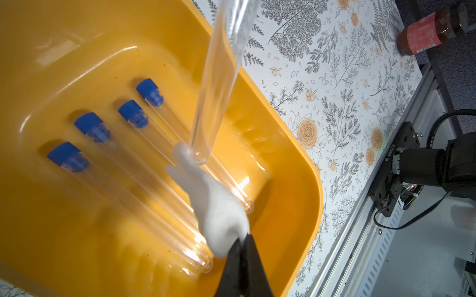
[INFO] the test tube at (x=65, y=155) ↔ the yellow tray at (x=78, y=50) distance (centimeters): 7.1
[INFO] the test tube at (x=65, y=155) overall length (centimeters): 16.1
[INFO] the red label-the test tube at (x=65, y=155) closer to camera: test tube
